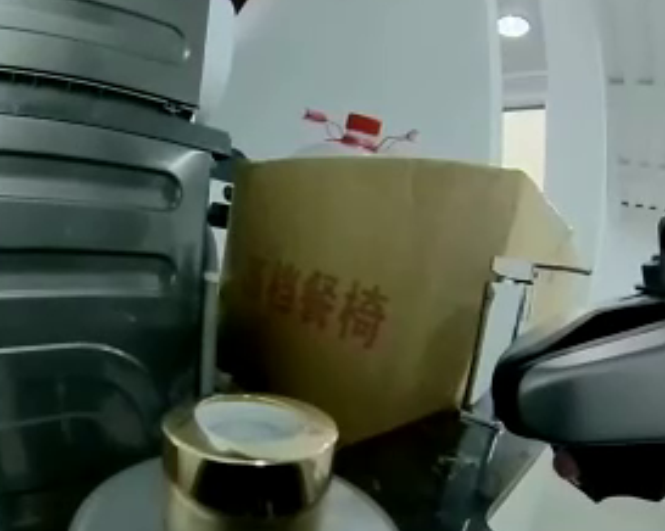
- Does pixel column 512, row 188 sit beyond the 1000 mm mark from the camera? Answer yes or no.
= No
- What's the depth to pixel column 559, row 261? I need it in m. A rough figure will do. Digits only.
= 0.64
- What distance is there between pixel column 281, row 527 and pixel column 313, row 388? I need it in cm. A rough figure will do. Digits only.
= 56
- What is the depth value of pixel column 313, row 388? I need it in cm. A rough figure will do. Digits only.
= 61
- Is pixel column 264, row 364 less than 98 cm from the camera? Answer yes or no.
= Yes
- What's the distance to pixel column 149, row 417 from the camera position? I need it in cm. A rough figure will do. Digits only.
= 38
